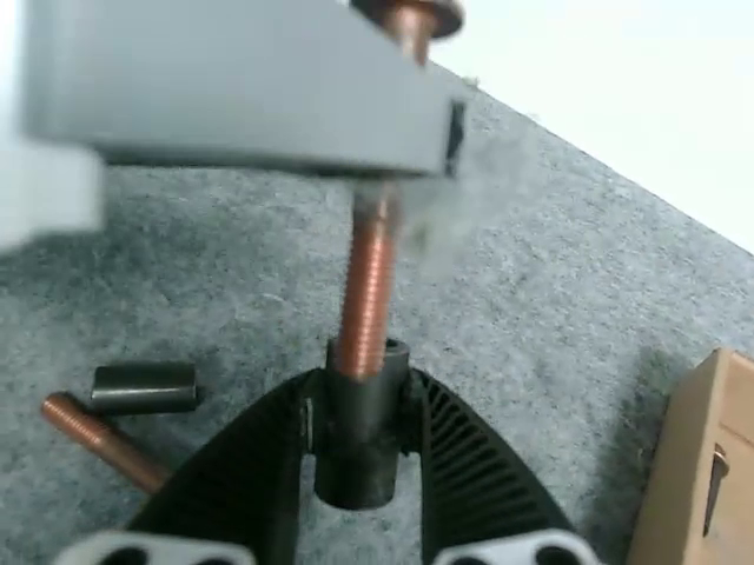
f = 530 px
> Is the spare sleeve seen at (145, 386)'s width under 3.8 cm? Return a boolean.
true
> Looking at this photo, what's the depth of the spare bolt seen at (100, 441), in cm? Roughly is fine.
18 cm
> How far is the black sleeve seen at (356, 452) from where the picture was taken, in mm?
115 mm
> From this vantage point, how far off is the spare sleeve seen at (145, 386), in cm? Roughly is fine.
19 cm
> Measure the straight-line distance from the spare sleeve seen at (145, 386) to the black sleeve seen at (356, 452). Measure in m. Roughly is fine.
0.11 m
